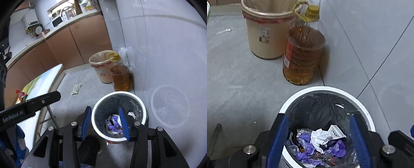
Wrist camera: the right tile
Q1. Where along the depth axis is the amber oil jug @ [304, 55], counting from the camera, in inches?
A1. 24.8

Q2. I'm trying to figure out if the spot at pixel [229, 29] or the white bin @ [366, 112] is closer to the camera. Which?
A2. white bin @ [366, 112]

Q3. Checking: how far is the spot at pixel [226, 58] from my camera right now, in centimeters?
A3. 77.0

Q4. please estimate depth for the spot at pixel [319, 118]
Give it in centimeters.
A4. 52.8

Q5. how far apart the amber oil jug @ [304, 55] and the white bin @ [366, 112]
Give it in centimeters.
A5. 31.9

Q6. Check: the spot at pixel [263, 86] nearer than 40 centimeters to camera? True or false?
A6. false

